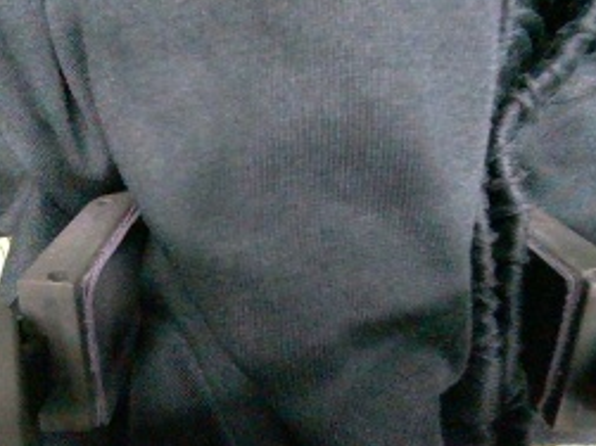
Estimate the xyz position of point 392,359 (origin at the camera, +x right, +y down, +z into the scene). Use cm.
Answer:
(1.3, 1.9, 7.4)

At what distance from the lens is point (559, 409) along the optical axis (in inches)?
2.95

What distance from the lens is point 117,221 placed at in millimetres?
81

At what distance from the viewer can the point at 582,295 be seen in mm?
72

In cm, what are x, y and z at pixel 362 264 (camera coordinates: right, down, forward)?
(0.8, 0.6, 6.9)

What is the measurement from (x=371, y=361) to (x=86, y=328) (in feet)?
0.132

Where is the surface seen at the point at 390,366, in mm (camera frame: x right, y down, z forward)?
(13, 20, 74)

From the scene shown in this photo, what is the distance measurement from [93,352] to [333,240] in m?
0.037

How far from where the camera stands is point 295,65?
6.4cm

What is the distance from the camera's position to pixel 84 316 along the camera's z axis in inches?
2.73

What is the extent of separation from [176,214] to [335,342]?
0.028m

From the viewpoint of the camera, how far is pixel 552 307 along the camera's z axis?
75 millimetres

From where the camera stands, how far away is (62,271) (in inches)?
2.74

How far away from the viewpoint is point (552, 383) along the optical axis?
0.250 feet

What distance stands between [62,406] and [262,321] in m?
0.031

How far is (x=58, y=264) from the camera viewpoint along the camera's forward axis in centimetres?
7.1
